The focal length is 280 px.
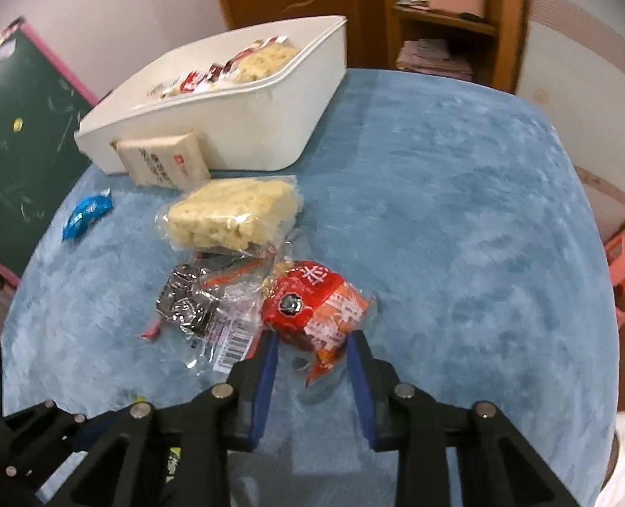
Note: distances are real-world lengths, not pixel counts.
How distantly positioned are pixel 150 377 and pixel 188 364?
0.110 feet

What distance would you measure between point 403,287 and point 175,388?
0.496 ft

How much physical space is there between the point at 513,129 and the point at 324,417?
0.32 metres

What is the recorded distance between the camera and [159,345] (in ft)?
0.52

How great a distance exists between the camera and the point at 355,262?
168mm

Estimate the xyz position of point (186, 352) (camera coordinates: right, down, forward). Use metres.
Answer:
(-0.079, 0.061, 0.152)

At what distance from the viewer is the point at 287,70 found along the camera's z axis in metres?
0.16

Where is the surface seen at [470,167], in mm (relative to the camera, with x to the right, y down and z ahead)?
(132, -74, 197)

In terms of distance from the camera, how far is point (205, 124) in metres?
0.18

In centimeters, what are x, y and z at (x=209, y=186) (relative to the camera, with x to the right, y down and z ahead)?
(-7.2, -4.8, 18.2)

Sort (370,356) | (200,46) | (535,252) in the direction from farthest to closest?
(200,46) > (535,252) > (370,356)

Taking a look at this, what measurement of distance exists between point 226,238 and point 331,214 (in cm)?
7.6

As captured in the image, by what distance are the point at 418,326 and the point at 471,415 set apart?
0.256 ft

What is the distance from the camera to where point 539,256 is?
0.14m

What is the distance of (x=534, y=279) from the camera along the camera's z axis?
13.8cm

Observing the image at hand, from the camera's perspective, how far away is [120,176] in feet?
0.94

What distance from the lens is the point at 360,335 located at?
0.11 m

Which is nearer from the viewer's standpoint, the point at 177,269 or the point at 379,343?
the point at 379,343

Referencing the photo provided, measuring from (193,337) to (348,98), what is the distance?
11.18 inches

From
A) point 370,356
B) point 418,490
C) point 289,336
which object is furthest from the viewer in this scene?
point 289,336

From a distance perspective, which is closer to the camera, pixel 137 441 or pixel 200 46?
pixel 137 441

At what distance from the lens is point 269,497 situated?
0.330 ft

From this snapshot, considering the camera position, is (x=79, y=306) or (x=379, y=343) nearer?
(x=379, y=343)
